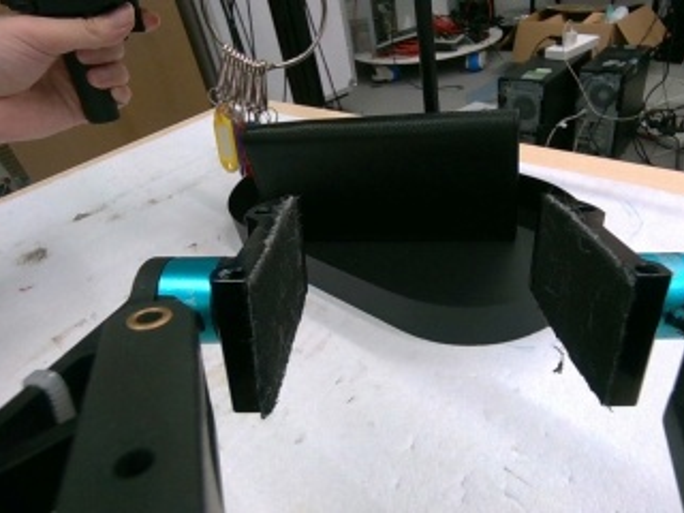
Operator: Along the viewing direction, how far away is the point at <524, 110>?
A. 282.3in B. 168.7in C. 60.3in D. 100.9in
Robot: C
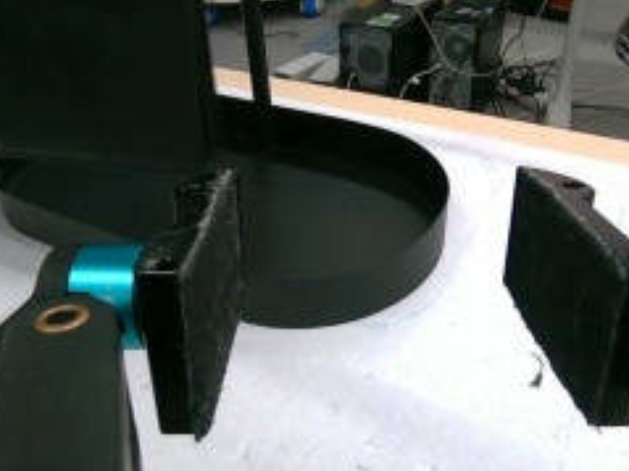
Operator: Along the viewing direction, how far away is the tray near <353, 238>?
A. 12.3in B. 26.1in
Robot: A
